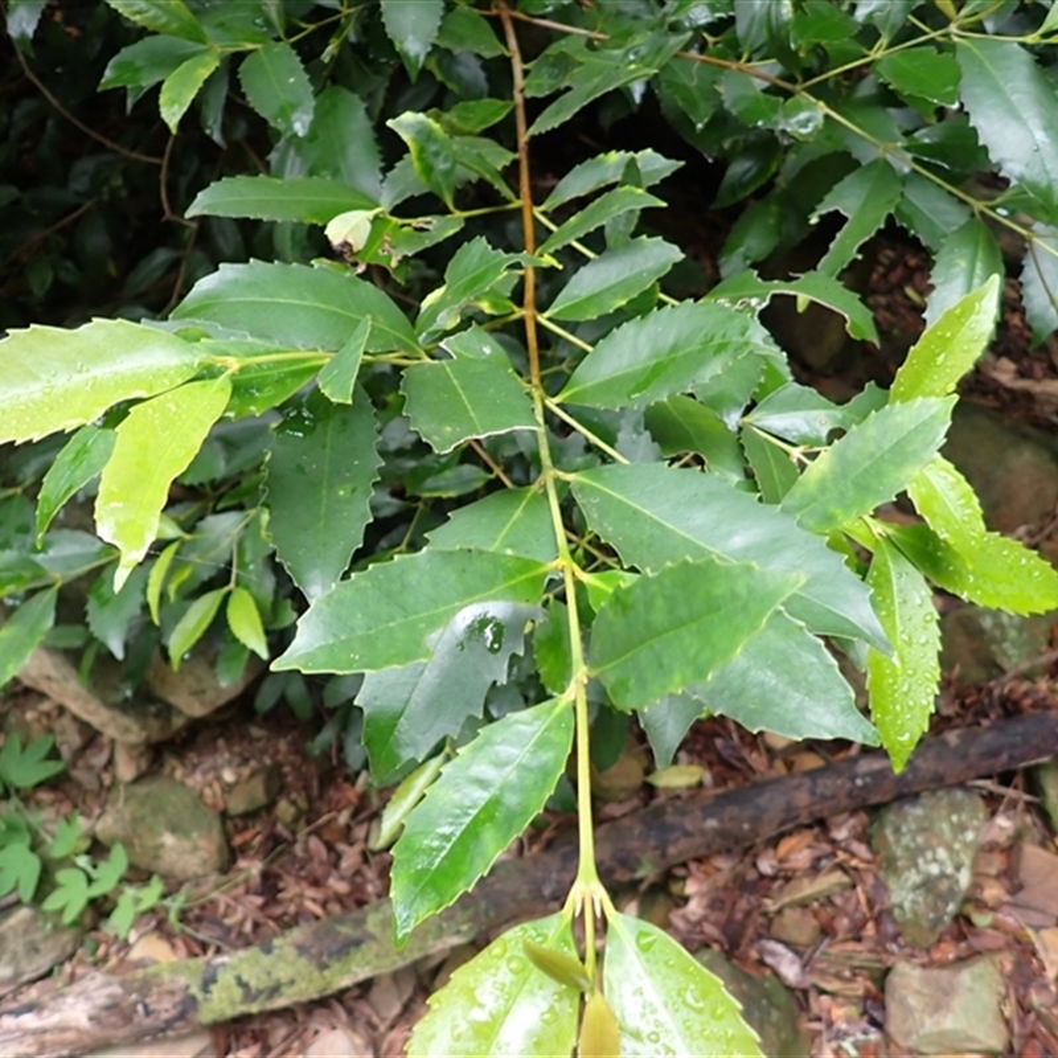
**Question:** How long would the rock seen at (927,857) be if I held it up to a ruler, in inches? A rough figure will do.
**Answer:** 5

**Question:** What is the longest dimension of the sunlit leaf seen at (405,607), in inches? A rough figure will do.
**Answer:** 3

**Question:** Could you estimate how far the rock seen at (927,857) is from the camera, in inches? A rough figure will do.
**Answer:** 41

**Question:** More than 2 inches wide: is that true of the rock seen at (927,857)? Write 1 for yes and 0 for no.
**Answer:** 1

